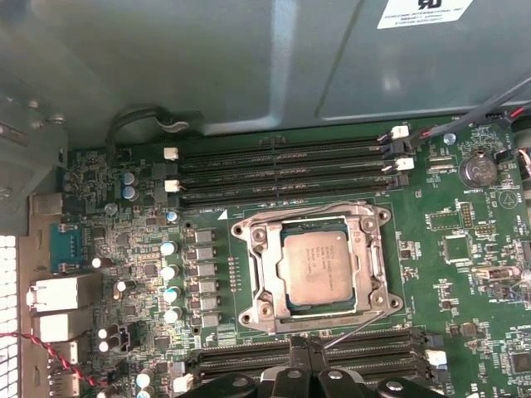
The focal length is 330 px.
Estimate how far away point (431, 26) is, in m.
0.125
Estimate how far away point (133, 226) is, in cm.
21.4
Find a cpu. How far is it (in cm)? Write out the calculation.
Position in the image: (315, 267)
Endpoints: (309, 232), (318, 304)
Apparent size = √((318 − 309)² + (304 − 232)²) = 73 px
True size ≈ 4.4 cm
Depth = focal length × true size / apparent size = 330 × 4.4 / 73 = 19.9 cm
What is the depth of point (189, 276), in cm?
21.0
